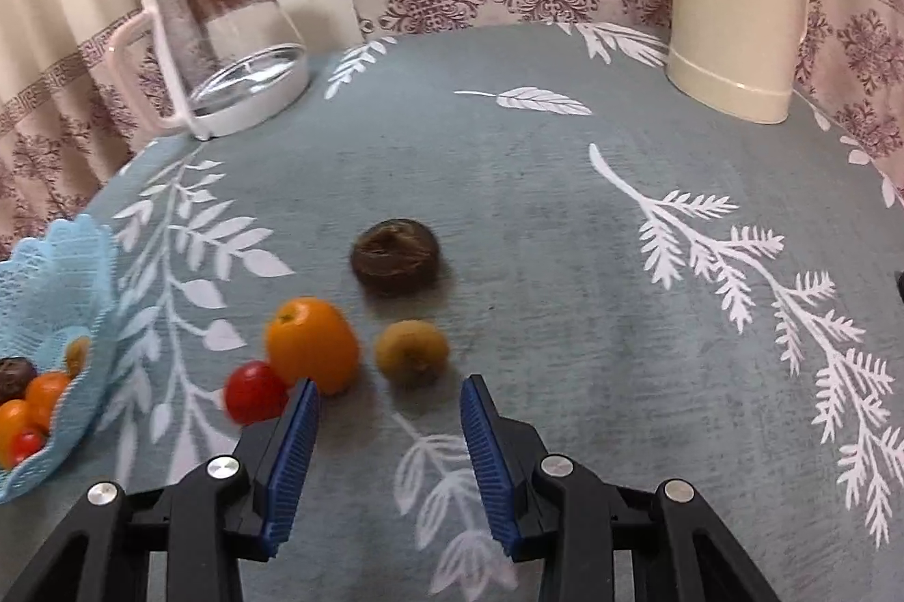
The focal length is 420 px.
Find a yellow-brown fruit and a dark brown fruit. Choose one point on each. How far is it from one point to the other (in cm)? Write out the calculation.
Yellow-brown fruit: pixel (413, 353), depth ≈ 15.1 cm
Dark brown fruit: pixel (395, 258), depth ≈ 18.4 cm
Gap across the image ≈ 3.7 cm
Depth gap = 18.4 - 15.1 = 3.3 cm
Distance = √(gap across the image² + depth gap²) = √(3.7² + 3.3²) = 5.0 cm
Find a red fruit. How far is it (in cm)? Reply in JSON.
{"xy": [255, 393], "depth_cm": 15.3}
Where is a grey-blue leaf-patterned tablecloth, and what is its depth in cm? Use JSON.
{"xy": [599, 308], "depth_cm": 16.1}
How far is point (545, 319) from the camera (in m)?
0.166
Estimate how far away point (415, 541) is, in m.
0.121
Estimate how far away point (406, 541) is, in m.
0.122
